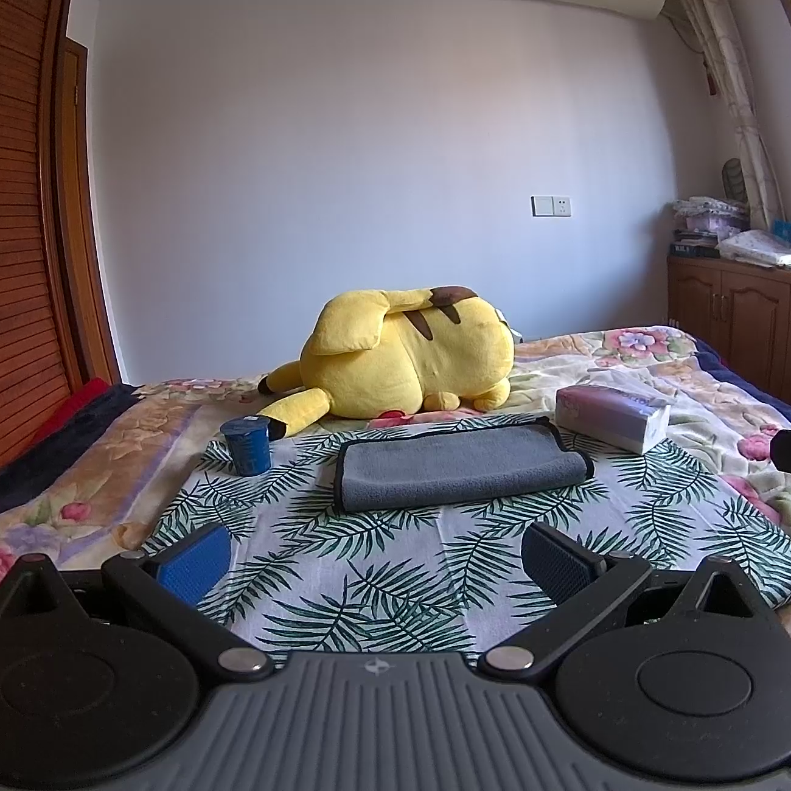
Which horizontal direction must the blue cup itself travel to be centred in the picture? Right
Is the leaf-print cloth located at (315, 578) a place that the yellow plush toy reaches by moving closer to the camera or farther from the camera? Closer
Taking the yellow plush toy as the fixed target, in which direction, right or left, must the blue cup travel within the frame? Right
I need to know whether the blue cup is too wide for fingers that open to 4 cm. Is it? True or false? True
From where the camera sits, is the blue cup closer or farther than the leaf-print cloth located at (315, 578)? Farther
